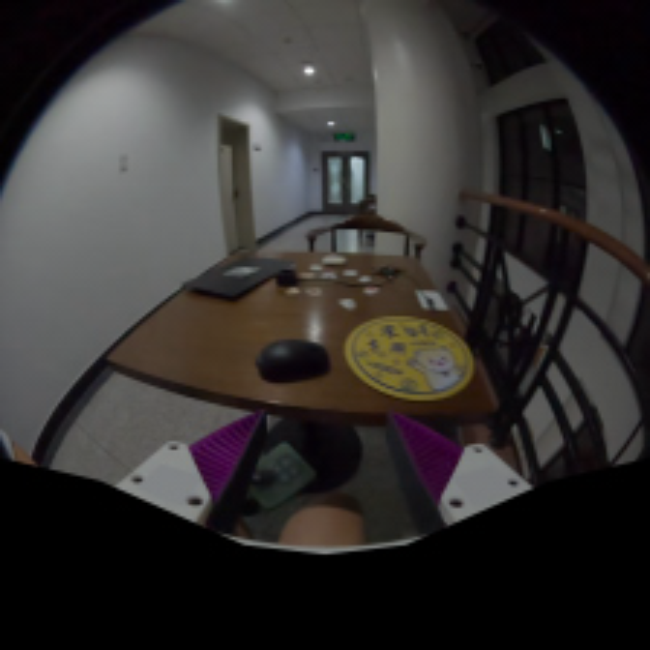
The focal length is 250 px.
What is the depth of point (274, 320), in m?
0.501
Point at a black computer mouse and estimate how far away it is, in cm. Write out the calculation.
Position in the image: (280, 361)
Opposite edges: (293, 340), (293, 381)
Size in the image = 381 - 340 = 41 px
Real size ≈ 5.7 cm
Depth = focal length * real size / size in the image = 250 * 5.7 / 41 = 34.8 cm
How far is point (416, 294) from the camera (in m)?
0.601
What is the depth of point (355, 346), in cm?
41.5
